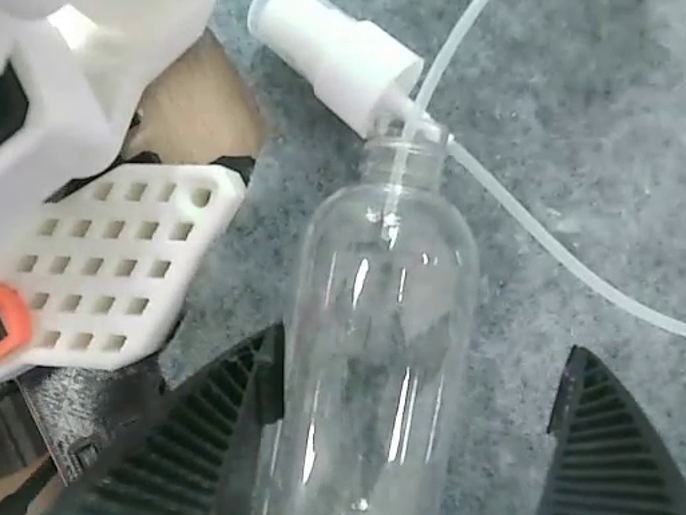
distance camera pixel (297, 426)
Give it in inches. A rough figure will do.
approximately 6 inches
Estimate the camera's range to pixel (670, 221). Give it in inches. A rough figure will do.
approximately 6 inches
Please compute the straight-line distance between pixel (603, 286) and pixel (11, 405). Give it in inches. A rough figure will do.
approximately 7 inches
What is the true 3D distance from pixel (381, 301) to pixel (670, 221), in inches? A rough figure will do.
approximately 3 inches
